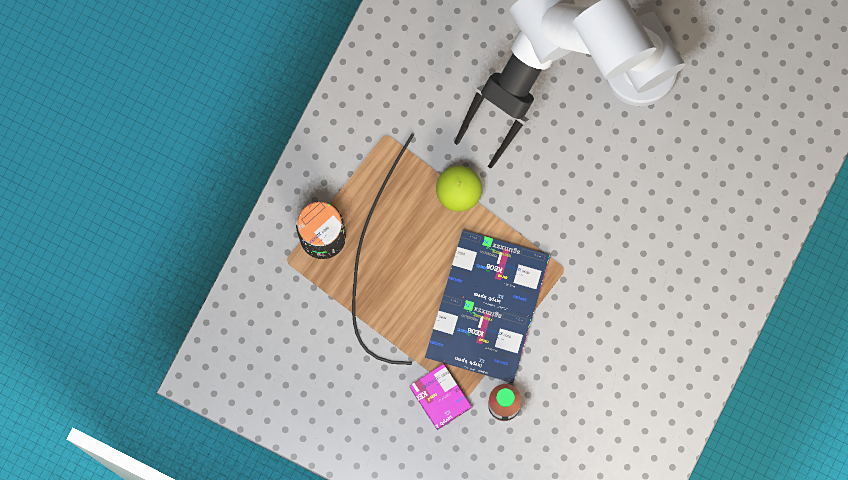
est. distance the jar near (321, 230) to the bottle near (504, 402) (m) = 0.4
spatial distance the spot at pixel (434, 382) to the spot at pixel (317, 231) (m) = 0.3
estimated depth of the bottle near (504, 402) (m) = 4.6
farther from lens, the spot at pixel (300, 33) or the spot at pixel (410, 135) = spot at pixel (300, 33)
